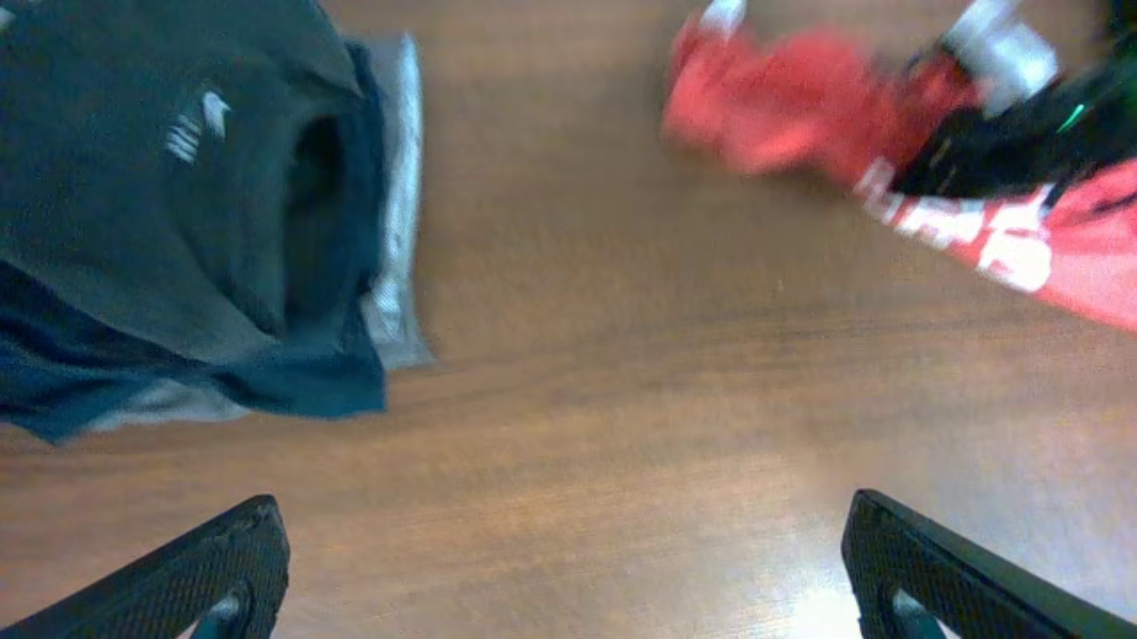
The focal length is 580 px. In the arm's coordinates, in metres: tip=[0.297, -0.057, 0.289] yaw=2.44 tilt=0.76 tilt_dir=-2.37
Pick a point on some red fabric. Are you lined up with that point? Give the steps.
Red fabric: at (787, 105)
Spot straight below the gripper: (525, 502)
Offset right in the picture ≈ 0.186 m
Offset up in the picture ≈ 0.288 m
Picture right, in the arm's axes = (cos(yaw), sin(yaw)) = (cos(2.44), sin(2.44)) = (-0.764, 0.645)
Picture up, in the arm's axes = (-sin(yaw), cos(yaw)) = (-0.645, -0.764)
Move = offset right × picture right + offset up × picture up = 0.186 × (-0.764, 0.645) + 0.288 × (-0.645, -0.764) = (-0.328, -0.100) m
New position = tip + move = (0.297, -0.057) + (-0.328, -0.100) = (-0.031, -0.157) m
Distance to move = √((-0.328)² + (-0.100)²) = 0.343 m
Lined up (within 0.02 m)? 0.343 ≥ 0.02, so no
